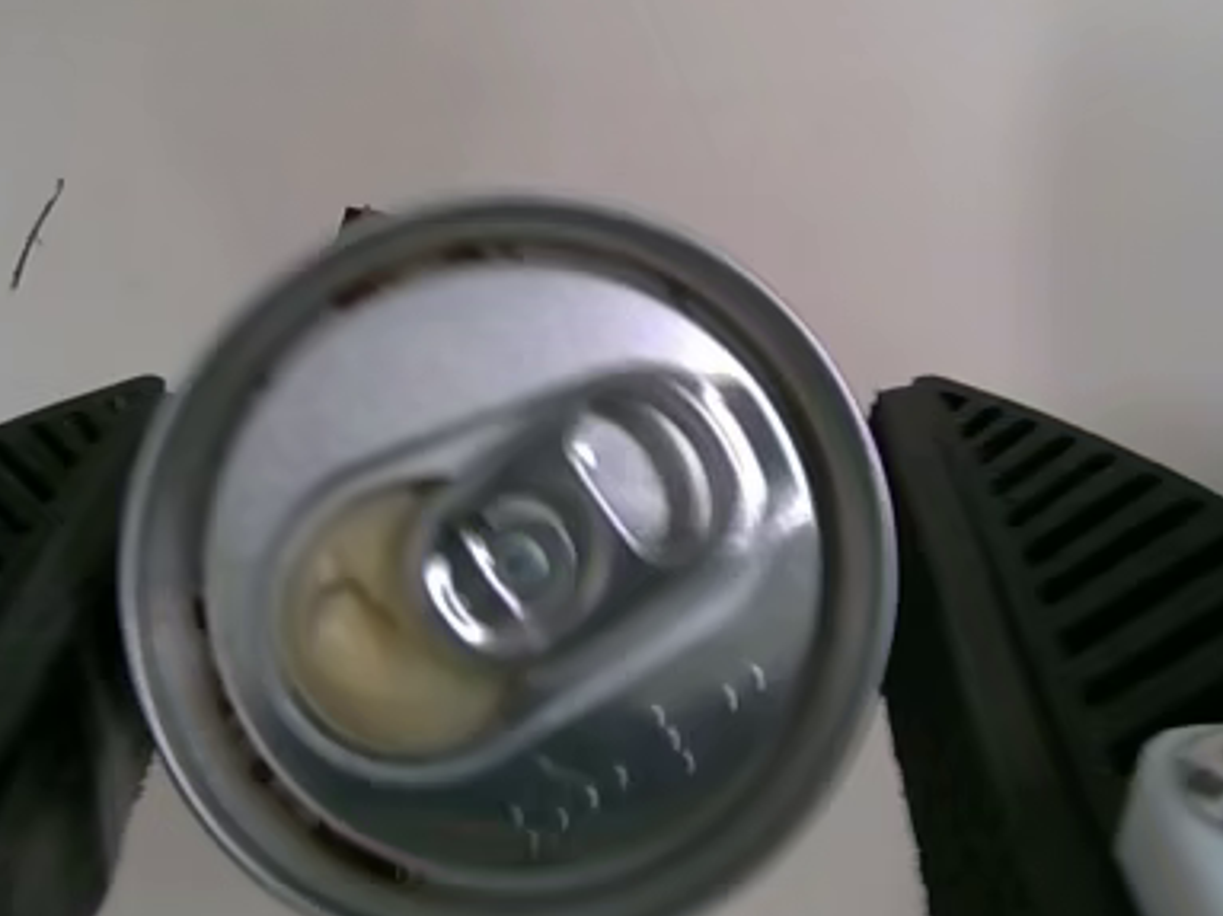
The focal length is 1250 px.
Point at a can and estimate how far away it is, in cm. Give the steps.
Location: (509, 537)
Edges: (122, 580), (892, 580)
Apparent size = 892 - 122 = 770 px
True size ≈ 6.0 cm
Distance = focal length * true size / apparent size = 1250 * 6.0 / 770 = 9.7 cm
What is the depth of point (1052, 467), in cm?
10.6
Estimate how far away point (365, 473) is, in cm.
9.8
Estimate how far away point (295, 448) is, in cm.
9.8
